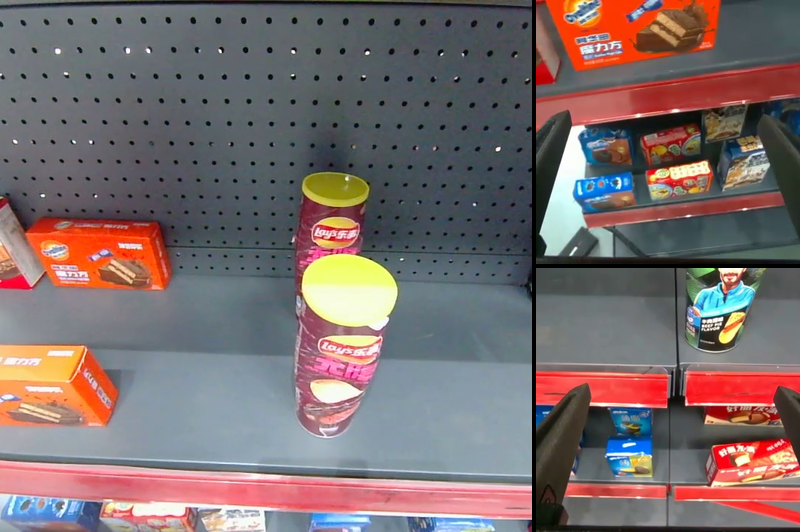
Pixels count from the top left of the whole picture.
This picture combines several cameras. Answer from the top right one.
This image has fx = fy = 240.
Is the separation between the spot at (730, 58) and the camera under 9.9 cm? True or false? False
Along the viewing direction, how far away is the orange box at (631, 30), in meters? 0.212 m
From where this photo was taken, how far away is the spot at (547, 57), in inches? 8.4 in
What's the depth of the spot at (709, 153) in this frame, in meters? 0.604 m
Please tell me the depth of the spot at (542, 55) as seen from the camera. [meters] 0.206 m
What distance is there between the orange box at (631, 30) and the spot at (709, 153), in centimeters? 43.7 cm
